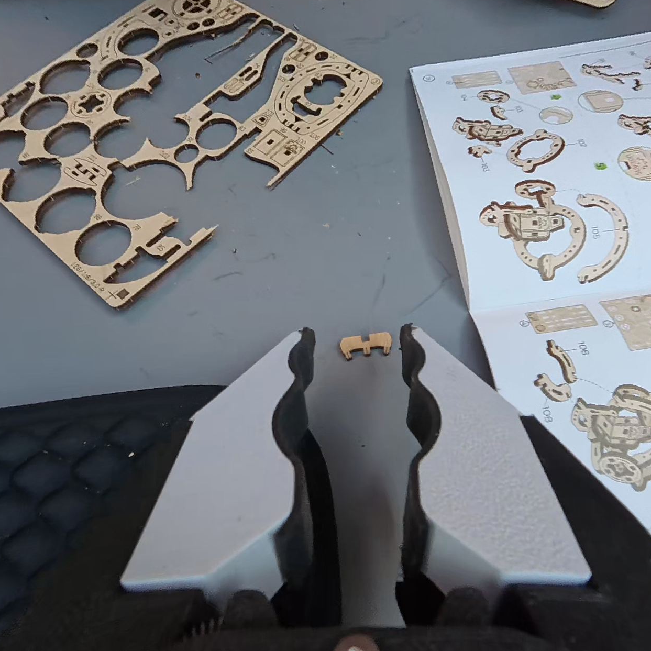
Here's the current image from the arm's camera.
- farthest of the spot at pixel [210, 214] and the spot at pixel [364, 64]: the spot at pixel [364, 64]
- how much farther the spot at pixel [290, 44] is than the spot at pixel [373, 379]: 102 mm
- depth at the spot at pixel [61, 162]: 241 mm
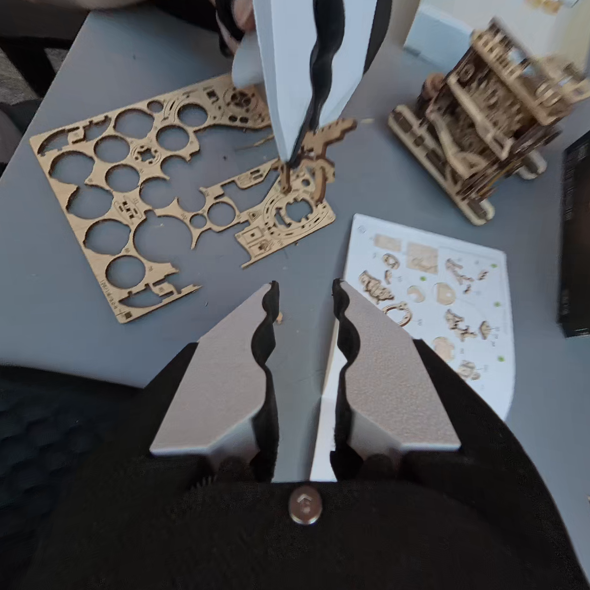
- farthest of the spot at pixel [54, 92] and the spot at pixel [244, 63]: the spot at pixel [54, 92]
- how much farther the spot at pixel [305, 54] is than the spot at pixel [261, 416]: 57 mm
- depth at the spot at pixel [60, 250]: 219 mm
